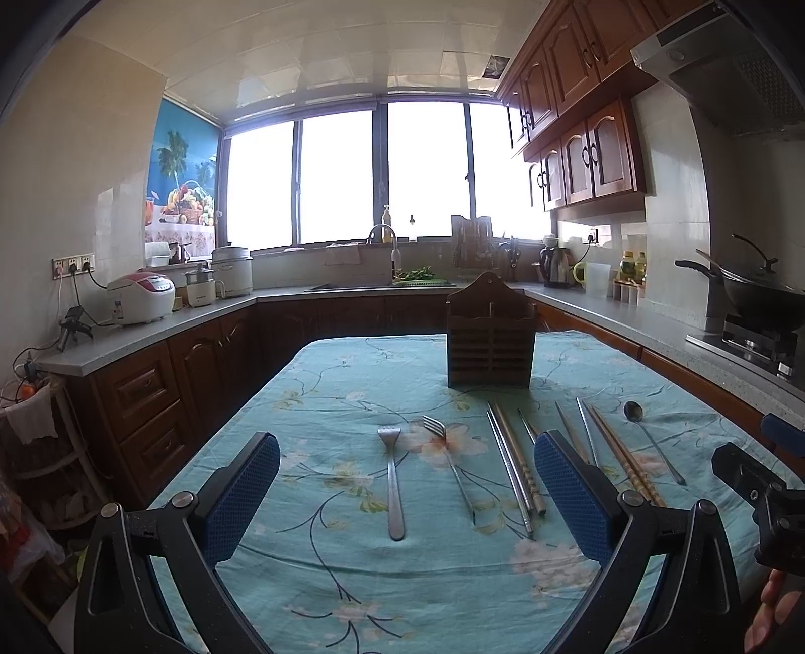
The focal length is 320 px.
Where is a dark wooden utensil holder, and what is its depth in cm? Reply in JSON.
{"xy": [489, 344], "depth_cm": 45.9}
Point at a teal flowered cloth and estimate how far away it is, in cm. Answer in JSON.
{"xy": [352, 383], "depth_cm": 47.8}
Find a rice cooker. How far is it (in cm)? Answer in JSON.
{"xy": [141, 296], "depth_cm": 93.6}
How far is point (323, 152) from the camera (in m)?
2.044
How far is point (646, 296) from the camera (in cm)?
101.3
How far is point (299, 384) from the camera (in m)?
0.474
